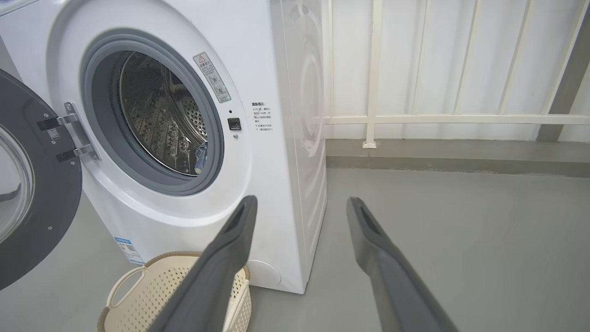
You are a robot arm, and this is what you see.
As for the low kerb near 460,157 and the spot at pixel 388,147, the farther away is the spot at pixel 388,147.
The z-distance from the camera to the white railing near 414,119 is 1002 millimeters.
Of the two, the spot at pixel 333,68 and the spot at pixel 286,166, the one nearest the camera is the spot at pixel 286,166.
